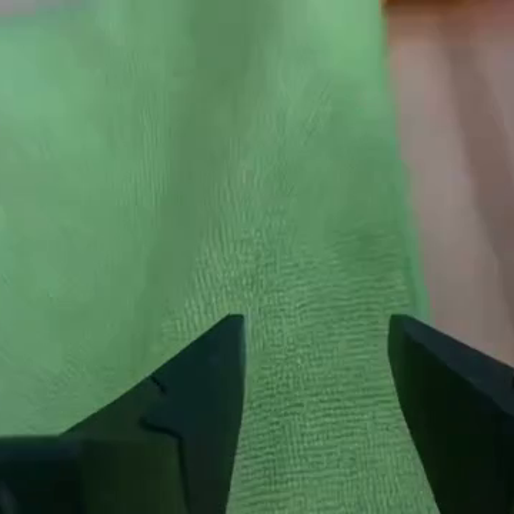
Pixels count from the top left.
TCP line-up move for the green towel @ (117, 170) = left by 0.064 m, up by 0.029 m
depth at the green towel = 0.150 m
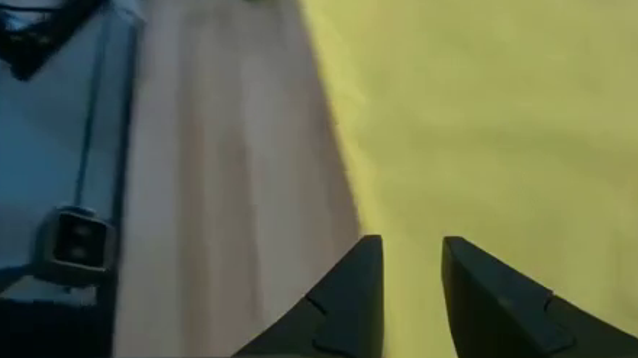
TCP line-up move for the yellow cloth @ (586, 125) = right by 0.082 m, up by 0.003 m
depth at the yellow cloth = 0.210 m
